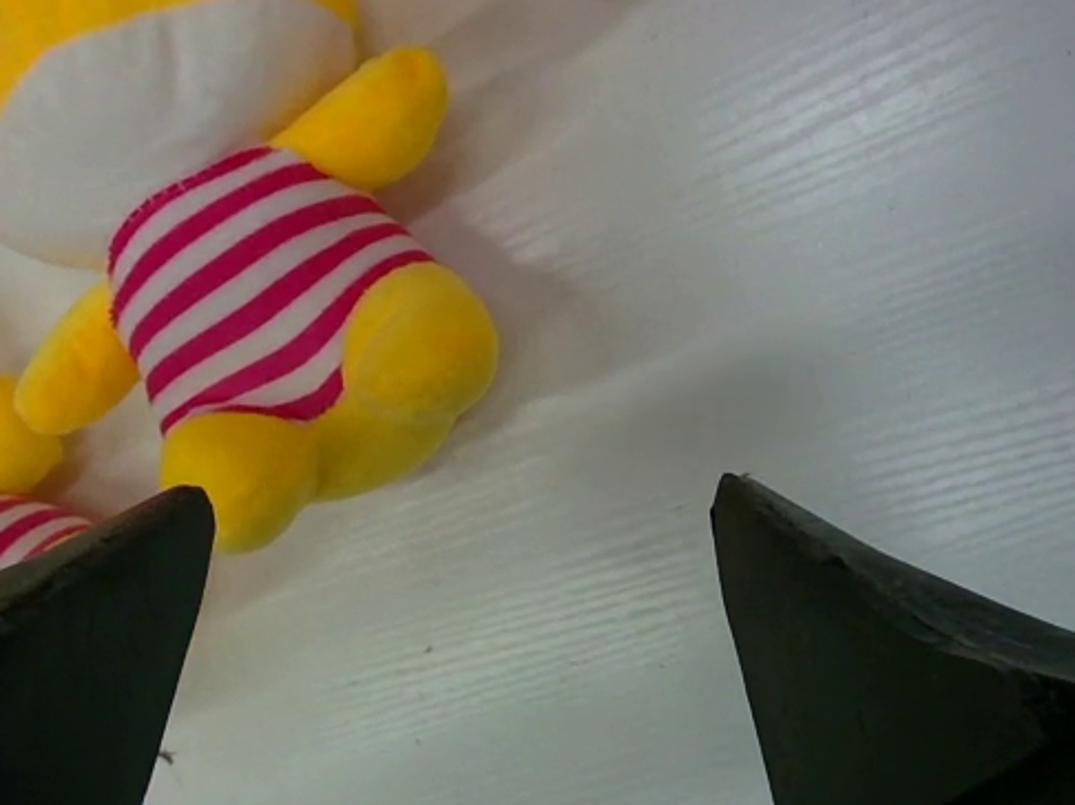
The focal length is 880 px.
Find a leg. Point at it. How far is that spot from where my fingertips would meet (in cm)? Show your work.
Where the fingertips would meet: at (460, 504), depth ≈ 14.9 cm
Leg: at (253, 461), depth ≈ 19.8 cm
Ahead = object depth − fingertip depth = 19.8 − 14.9 = 4.9 cm
Right of the fingertips ≈ -4.9 cm
Down from the fingertips ≈ -0.3 cm
Straight-line distance = √(ahead² + right² + down²) = √(4.9² + (-4.9)² + (-0.3)²) = 6.9 cm
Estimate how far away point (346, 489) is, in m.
0.23
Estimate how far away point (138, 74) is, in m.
0.19
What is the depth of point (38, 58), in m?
0.19
